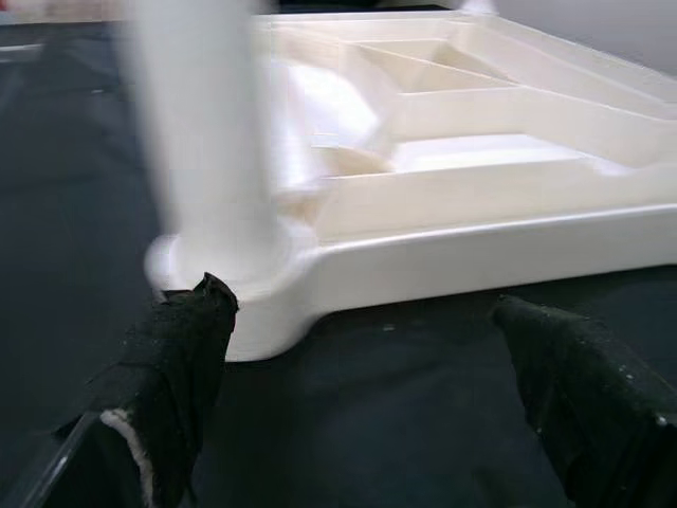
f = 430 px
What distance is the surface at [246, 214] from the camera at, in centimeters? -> 14.6 centimeters
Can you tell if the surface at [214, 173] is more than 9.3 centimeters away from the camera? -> yes
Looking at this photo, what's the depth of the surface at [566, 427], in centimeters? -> 7.6 centimeters
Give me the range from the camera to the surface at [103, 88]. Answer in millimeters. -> 375 millimeters
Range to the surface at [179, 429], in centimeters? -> 7.1 centimeters
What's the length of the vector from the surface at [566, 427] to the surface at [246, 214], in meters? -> 0.110 meters
